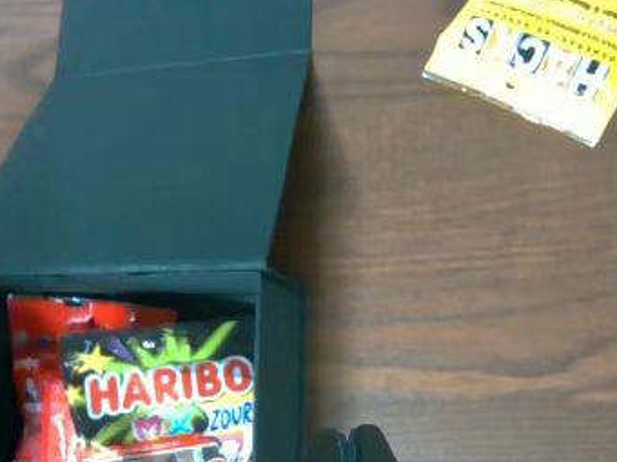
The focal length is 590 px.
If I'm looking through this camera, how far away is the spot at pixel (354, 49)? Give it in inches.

16

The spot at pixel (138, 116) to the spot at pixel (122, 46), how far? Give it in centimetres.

9

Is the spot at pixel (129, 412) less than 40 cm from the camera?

Yes

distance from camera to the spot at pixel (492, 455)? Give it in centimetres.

32

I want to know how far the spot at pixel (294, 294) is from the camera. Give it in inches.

14

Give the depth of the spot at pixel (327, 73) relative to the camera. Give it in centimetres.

40

